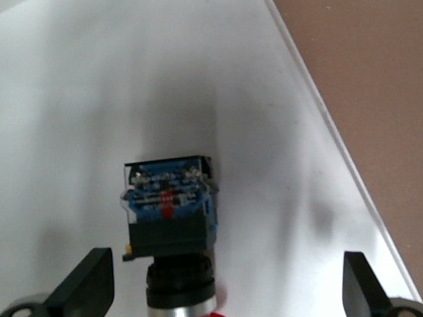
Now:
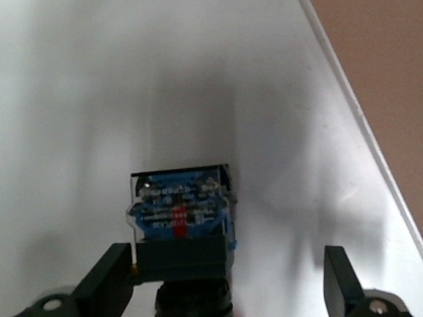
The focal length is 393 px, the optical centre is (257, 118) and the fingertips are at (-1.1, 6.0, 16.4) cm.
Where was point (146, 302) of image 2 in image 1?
[139, 276]
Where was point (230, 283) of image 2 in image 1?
[212, 260]
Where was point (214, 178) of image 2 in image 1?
[196, 167]
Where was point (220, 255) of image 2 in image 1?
[201, 233]
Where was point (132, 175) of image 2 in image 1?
[125, 165]
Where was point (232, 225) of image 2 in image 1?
[214, 210]
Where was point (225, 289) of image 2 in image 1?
[207, 264]
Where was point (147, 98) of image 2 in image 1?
[138, 100]
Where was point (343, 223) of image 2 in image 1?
[313, 208]
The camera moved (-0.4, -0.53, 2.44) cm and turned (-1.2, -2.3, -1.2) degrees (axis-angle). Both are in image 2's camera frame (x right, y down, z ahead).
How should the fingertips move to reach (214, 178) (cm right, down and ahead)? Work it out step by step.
In image 1: (196, 167)
Lens distortion: small
With the camera's turn undone = (196, 167) rotated by (1.2, 2.3, 1.2) degrees = (211, 157)
Shift in y = 157 − 178 = -21 px
Pixels from centre = 157 − 118 = 39 px
Depth = (focal length × move down − pixels from centre × move ahead) / shift = (393 × (-0.53) − 39 × 2.44) / (-21) = (-208.29 − 95.16) / (-21) = -303.45 / (-21) = 14.4 cm
Right of the camera = (x − centre x) × depth / focal length = (214 − 257) × 14.4 / 393 = -1.6 cm
Down from the camera = (y − centre y) × depth / focal length = (178 − 118) × 14.4 / 393 = 2.2 cm
From the fingertips = (right, down, depth) − fingertips = (-1.6, 2.2, 14.4) − (-1.1, 6.0, 16.4) = (-0.5, -3.8, -2.0) cm
Between the fingers? no
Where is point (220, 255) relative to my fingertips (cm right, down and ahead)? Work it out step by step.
In image 1: (201, 233)
Lens distortion: small
With the camera's turn undone = (201, 233) rotated by (1.2, 2.3, 1.2) degrees = (215, 223)
Shift in y = 223 − 255 = -32 px
Pixels from centre = 223 − 118 = 105 px
Depth = (focal length × move down − pixels from centre × move ahead) / shift = (393 × (-0.53) − 105 × 2.44) / (-32) = (-208.29 − 256.2) / (-32) = -464.49 / (-32) = 14.5 cm
Right of the camera = (x − centre x) × depth / focal length = (220 − 257) × 14.5 / 393 = -1.4 cm
Down from the camera = (y − centre y) × depth / focal length = (255 − 118) × 14.5 / 393 = 5.1 cm
From the fingertips = (right, down, depth) − fingertips = (-1.4, 5.1, 14.5) − (-1.1, 6.0, 16.4) = (-0.3, -0.9, -1.9) cm
Between the fingers? maybe
